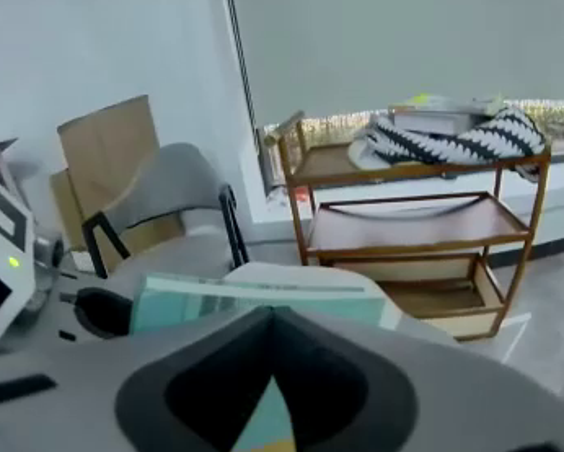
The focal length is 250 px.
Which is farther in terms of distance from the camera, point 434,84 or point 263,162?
point 263,162

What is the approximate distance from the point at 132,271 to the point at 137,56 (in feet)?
2.80

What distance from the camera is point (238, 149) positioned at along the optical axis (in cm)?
90.9

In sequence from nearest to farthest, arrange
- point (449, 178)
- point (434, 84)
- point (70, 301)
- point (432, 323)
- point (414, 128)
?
point (70, 301), point (414, 128), point (432, 323), point (434, 84), point (449, 178)

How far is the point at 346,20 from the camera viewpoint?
762mm

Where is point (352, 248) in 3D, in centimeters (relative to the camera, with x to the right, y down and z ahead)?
(19.2, 6.4, 66.0)

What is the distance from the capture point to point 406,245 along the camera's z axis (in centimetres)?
61.5

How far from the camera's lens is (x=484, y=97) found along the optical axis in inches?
31.69

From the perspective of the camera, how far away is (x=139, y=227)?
3.471ft

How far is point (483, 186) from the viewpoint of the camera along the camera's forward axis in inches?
37.34

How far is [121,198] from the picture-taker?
82.0 centimetres

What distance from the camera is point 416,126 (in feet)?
1.63

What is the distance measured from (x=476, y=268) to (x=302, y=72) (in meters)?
1.08

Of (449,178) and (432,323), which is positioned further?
(449,178)

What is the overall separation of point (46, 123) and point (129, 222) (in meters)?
0.94

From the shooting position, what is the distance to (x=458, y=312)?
683 millimetres

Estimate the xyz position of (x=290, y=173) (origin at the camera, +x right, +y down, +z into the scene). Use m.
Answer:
(0.023, -0.129, 0.600)

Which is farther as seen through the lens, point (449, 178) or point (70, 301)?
point (449, 178)

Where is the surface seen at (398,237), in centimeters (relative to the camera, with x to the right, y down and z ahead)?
(32.4, 3.7, 65.7)

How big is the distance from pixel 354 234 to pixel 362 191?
493 millimetres

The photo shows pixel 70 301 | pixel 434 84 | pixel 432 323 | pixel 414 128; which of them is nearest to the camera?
pixel 70 301

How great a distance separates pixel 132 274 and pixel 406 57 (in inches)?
51.02

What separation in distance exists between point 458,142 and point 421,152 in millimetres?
81
